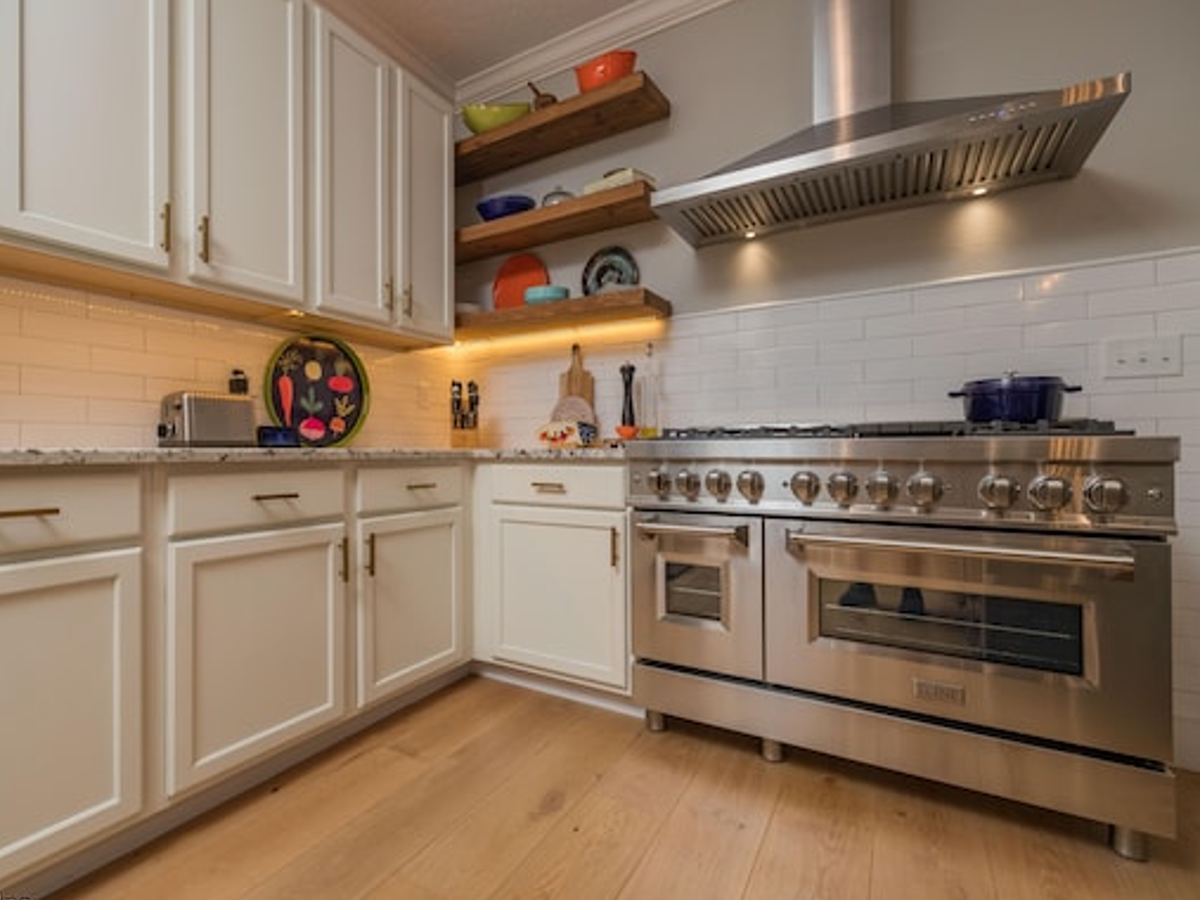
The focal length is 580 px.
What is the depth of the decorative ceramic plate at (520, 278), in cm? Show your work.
Edge pixels: (492, 282), (549, 282)
Real span ≈ 26.2 cm
Span in the image = 549 − 492 = 57 px
Distance = focal length × real span / span in the image = 580 × 26.2 / 57 = 266.6 cm
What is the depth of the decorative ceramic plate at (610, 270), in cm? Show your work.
Edge pixels: (581, 274), (640, 274)
Real span ≈ 25.1 cm
Span in the image = 640 − 581 = 59 px
Distance = focal length × real span / span in the image = 580 × 25.1 / 59 = 246.7 cm
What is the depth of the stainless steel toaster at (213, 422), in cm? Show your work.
Edge pixels: (157, 420), (256, 420)
Real span ≈ 28.4 cm
Span in the image = 256 − 157 = 99 px
Distance = focal length × real span / span in the image = 580 × 28.4 / 99 = 166.4 cm
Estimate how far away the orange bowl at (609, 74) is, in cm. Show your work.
Edge pixels: (576, 81), (637, 56)
Real span ≈ 25.2 cm
Span in the image = √((637 − 576)² + (81 − 56)²) = 66 px
Distance = focal length × real span / span in the image = 580 × 25.2 / 66 = 221.5 cm
